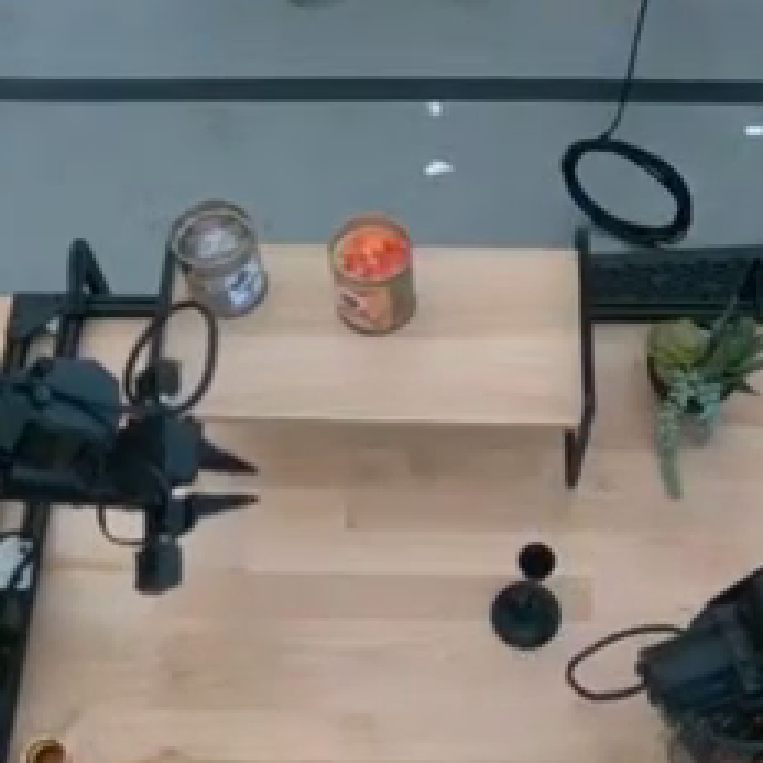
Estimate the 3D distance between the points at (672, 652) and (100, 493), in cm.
44.2
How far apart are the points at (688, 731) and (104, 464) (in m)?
0.509
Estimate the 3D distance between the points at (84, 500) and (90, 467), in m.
0.029
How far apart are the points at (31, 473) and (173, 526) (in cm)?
11.3
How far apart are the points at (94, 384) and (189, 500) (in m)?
0.137
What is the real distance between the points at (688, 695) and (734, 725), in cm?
11.3
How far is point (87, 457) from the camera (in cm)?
77.8
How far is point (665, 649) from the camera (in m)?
0.789
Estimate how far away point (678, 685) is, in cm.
76.8
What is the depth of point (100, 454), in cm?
78.4
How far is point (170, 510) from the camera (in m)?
0.811
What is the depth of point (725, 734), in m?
0.849
